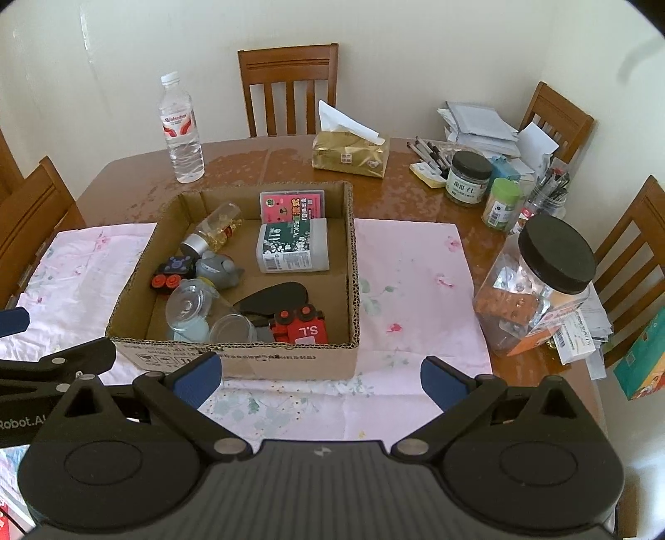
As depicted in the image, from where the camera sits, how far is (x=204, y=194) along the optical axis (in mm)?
407

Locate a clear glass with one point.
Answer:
[187, 309]

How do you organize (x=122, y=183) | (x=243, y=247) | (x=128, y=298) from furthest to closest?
(x=122, y=183) → (x=243, y=247) → (x=128, y=298)

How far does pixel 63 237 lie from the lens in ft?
1.512

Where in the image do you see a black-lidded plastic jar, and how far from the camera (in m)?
[536,286], 0.238 m

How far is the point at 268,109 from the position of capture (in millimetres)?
1089

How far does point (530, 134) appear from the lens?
95.7cm

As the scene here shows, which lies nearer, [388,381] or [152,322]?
[388,381]

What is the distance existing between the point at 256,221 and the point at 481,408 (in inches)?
16.47

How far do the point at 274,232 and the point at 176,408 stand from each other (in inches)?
12.16

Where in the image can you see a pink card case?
(291, 205)

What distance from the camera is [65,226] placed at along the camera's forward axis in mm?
494

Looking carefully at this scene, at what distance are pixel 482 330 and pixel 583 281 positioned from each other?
0.485ft

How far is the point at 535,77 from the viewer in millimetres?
910

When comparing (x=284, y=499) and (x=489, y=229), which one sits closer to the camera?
(x=284, y=499)

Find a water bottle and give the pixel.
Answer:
(181, 133)

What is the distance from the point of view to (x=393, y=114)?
1177 mm

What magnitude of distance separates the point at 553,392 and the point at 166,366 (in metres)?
0.324

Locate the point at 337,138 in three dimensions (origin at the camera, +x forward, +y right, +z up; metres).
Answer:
(0.509, 0.028, 0.262)

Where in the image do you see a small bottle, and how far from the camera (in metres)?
(214, 230), 0.376 metres

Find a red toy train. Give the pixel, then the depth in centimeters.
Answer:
(301, 326), 28.7 centimeters

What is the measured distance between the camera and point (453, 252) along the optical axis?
41.2 centimetres

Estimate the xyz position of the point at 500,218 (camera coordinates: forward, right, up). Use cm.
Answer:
(42.5, 28.4, 10.6)
